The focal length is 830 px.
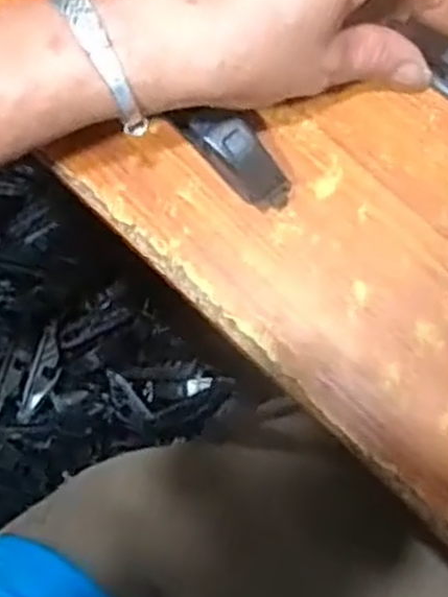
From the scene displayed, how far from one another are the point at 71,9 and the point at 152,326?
465mm

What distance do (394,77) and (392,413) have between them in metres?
0.136

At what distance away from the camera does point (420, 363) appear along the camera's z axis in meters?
0.331

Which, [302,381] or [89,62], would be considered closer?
[89,62]

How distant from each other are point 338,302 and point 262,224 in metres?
0.045

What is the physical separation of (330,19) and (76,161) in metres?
0.126

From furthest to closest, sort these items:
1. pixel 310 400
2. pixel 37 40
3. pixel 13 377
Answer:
pixel 13 377 > pixel 310 400 > pixel 37 40

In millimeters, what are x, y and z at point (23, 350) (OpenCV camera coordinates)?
(-163, 41, 686)

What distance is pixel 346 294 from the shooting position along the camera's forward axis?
33.6 cm

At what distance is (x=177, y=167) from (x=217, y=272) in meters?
0.049

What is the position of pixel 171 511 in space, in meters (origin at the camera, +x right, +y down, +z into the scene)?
(-0.025, 0.102, 0.407)

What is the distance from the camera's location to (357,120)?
0.347 meters

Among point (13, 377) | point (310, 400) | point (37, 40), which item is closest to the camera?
point (37, 40)

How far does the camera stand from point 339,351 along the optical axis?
333 mm

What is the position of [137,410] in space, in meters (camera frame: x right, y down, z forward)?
(-0.073, 0.094, 0.711)

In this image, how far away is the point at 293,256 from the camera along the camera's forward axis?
1.115 feet

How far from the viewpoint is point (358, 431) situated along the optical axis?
1.070ft

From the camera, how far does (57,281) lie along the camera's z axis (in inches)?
27.63

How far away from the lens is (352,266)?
33.8 centimetres

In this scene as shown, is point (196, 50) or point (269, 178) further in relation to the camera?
point (269, 178)

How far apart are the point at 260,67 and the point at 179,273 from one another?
0.094 m

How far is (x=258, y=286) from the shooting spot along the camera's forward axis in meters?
0.338

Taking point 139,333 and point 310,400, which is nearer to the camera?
point 310,400
